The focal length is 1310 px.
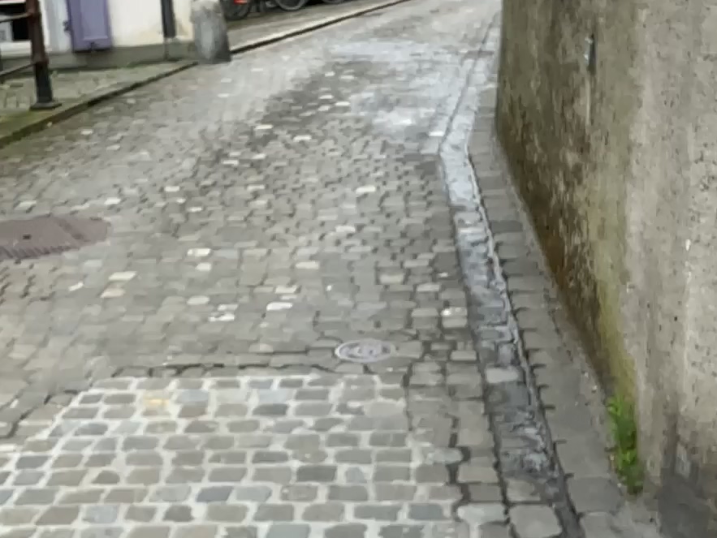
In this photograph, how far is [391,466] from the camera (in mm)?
3270

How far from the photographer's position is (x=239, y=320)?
14.5 ft

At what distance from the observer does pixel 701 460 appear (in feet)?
8.29

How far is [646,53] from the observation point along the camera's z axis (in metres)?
2.73

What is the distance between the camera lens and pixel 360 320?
14.3 ft

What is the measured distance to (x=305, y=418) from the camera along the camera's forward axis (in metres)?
3.59

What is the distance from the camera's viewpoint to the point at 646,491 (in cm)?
285

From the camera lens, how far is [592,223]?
3.61m
